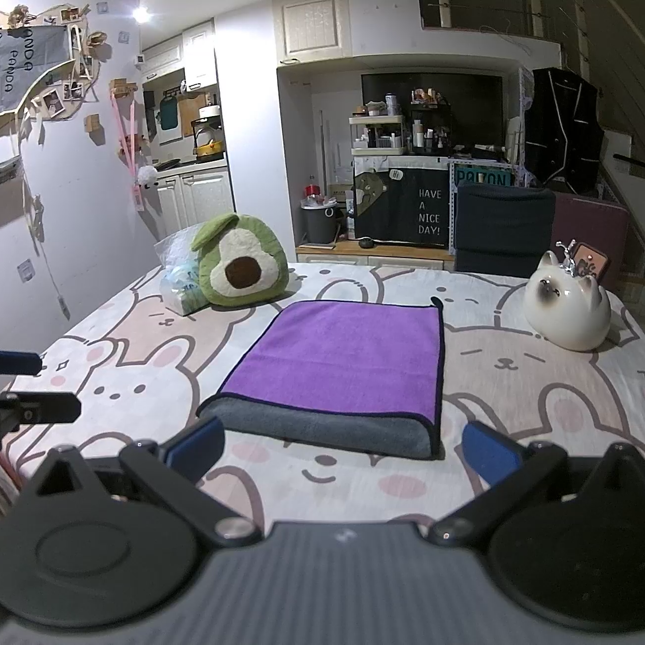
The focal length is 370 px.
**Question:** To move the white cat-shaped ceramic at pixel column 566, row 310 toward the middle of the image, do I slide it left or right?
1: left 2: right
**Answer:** 1

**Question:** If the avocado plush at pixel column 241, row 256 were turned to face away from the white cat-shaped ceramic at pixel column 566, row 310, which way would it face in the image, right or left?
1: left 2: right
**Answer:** 1

